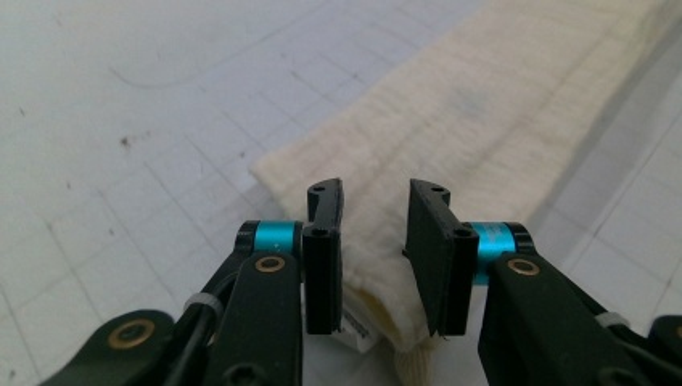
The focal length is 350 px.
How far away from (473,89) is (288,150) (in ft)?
0.310

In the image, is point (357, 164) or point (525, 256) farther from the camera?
point (357, 164)

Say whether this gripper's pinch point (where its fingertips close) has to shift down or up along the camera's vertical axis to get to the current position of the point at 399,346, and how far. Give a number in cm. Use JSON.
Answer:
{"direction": "down", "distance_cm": 3.1}

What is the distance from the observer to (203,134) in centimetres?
15.0

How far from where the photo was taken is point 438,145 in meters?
0.143

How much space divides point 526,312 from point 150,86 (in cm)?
17.9

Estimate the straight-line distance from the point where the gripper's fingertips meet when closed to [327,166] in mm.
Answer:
31

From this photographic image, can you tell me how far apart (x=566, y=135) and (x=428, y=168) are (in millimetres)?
58

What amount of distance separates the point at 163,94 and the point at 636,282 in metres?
0.204

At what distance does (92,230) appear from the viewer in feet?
0.413

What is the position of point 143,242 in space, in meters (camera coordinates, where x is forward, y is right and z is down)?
(0.123, -0.070, 0.018)

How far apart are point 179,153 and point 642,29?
0.232 metres

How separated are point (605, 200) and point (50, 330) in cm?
19.7

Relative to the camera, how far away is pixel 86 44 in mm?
185

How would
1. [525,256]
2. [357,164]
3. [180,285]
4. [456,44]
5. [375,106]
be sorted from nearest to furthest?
[525,256] < [180,285] < [357,164] < [375,106] < [456,44]

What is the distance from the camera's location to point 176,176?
0.455 ft

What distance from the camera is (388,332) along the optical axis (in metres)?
0.090

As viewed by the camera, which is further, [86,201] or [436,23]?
[436,23]

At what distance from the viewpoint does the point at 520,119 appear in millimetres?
151

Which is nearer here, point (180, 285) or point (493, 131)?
point (180, 285)

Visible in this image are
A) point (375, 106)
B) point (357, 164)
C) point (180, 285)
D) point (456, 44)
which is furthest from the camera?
point (456, 44)

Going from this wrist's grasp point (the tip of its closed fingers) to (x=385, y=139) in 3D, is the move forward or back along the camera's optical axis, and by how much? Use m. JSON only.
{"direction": "forward", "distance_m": 0.034}

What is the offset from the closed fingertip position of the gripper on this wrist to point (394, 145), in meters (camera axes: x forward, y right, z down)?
(0.031, 0.013, -0.027)

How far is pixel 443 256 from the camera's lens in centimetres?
7.5

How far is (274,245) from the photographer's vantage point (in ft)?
0.267

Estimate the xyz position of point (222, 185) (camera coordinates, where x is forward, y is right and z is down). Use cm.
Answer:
(13.6, -4.6, -0.3)

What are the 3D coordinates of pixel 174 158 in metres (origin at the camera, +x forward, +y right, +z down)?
(0.144, -0.069, -0.014)
